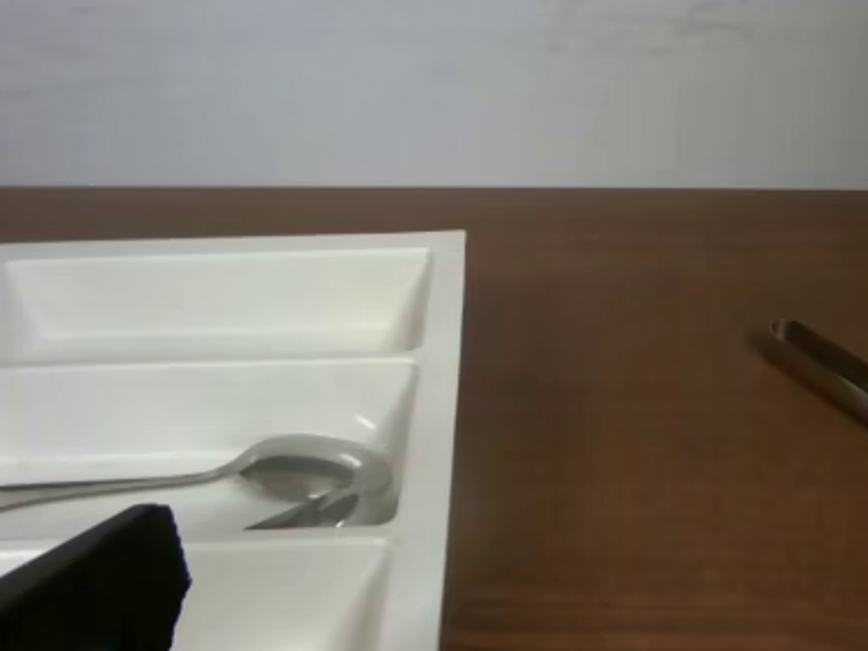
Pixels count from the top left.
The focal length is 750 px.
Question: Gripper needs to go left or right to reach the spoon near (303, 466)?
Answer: Left

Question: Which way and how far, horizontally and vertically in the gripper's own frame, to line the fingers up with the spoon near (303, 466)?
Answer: 102 millimeters to the left, then 145 millimeters down

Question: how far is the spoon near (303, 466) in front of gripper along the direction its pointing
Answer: Approximately 191 millimeters

